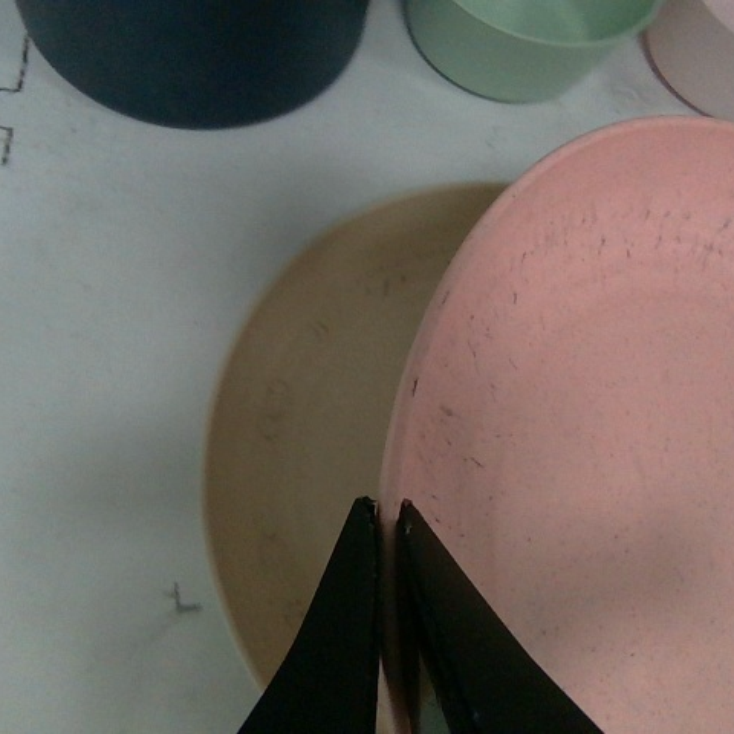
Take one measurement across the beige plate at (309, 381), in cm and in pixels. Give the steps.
Real span ~ 14.8 cm
Edge pixels: (226, 608), (396, 201)
Span in pixels = sqrt((396 - 226)**2 + (608 - 201)**2) = 441 px
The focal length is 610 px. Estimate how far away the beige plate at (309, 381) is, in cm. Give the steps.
Depth = focal length * real span / span in pixels = 610 * 14.8 / 441 = 20.5 cm
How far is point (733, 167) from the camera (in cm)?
15.9
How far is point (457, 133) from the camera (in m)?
0.277
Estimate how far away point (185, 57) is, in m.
0.220
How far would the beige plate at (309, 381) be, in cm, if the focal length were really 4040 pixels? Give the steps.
Depth = focal length * real span / span in pixels = 4040 * 14.8 / 441 = 135.6 cm
